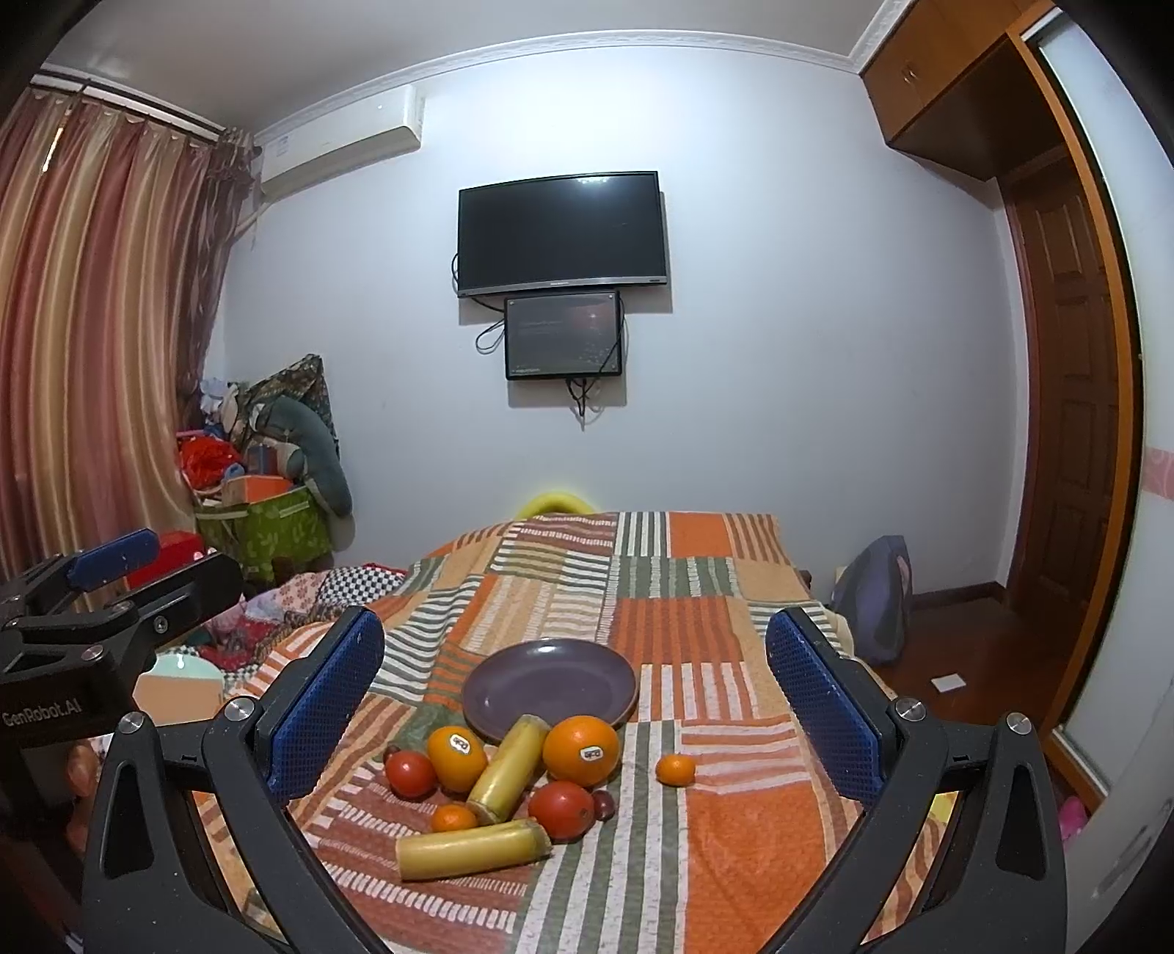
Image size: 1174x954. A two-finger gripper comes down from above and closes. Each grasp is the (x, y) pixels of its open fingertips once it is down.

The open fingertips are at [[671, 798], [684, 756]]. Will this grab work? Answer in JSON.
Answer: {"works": true}

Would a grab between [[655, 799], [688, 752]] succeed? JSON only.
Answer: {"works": true}

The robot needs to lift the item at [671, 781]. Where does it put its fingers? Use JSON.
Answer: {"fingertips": [[669, 805], [679, 749]]}

